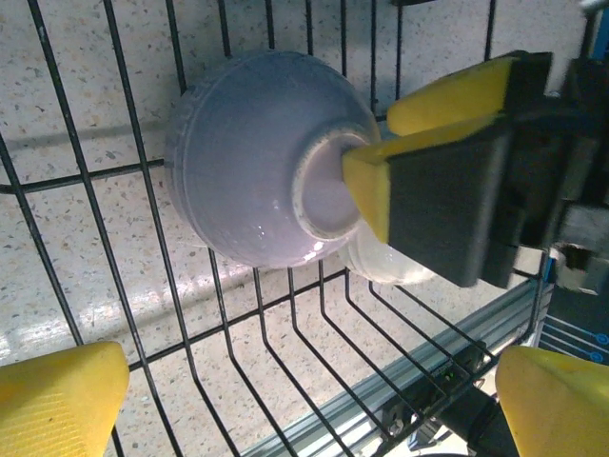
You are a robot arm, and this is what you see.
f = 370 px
Point (429,432) — depth?
19.6 inches
How far back is point (155,407) relative to point (186,80), as seen by the camera?
1.9 inches
please estimate depth for point (480,222)
4.7 inches
Could you estimate how far point (178,16) is from the camera?
7.4 inches
How far does the camera sit from point (523,158)?
4.4 inches
Estimate the camera's range to point (89,156).
7.2 inches
